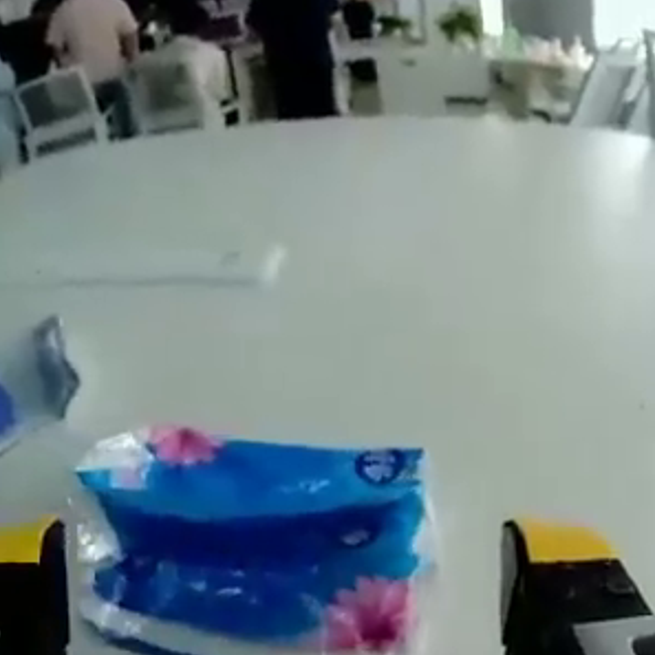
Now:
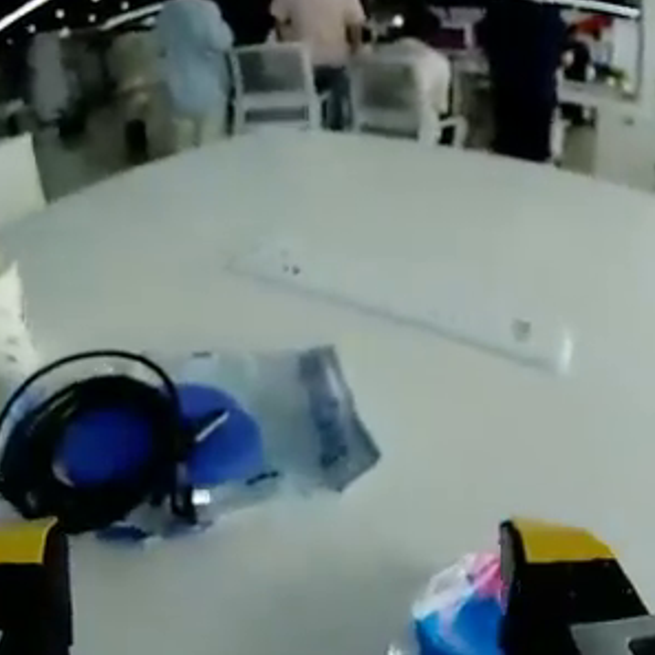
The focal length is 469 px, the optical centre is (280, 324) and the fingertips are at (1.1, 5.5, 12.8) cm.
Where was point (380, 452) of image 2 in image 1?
[80, 377]
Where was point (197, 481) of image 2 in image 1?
out of view
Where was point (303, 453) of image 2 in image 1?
[32, 395]
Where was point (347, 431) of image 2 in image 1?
[60, 369]
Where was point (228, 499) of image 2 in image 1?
out of view
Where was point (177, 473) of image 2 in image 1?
out of view
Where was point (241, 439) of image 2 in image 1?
out of view
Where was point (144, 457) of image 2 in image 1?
out of view
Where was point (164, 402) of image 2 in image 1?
out of view
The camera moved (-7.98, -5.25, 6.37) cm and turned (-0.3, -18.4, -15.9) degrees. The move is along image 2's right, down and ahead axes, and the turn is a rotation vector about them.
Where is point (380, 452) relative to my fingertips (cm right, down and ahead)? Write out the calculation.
In image 1: (80, 377)
Lens distortion: too large to triangulate
Estimated depth ~ 23.5 cm
Right of the camera ~ 5.2 cm
Down from the camera ~ 6.7 cm
From the fingertips = (right, down, depth) - fingertips = (5.2, 6.7, 23.5) - (1.1, 5.5, 12.8) = (4.1, 1.2, 10.7) cm
Is that point where the fingertips would close? no
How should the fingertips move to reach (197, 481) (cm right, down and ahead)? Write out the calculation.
In image 1: out of view, so can't triangulate
Estimated depth ~ 21.1 cm
Right of the camera ~ -4.0 cm
Down from the camera ~ 7.5 cm
From the fingertips = (right, down, depth) - fingertips = (-4.0, 7.5, 21.1) - (1.1, 5.5, 12.8) = (-5.1, 2.0, 8.3) cm
Is that point where the fingertips would close? no
